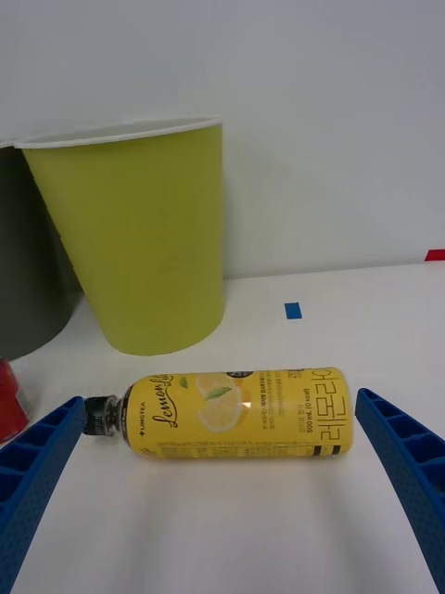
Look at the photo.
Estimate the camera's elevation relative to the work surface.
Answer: about 25.3 cm
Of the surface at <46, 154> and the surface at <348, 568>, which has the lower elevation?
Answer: the surface at <348, 568>
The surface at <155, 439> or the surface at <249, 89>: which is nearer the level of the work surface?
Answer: the surface at <155, 439>
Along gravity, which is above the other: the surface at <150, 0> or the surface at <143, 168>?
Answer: the surface at <150, 0>
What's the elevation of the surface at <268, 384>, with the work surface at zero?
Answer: about 6.3 cm
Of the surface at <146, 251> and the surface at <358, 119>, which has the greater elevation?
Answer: the surface at <358, 119>
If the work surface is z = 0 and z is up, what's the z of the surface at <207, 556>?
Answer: about 0.0 cm
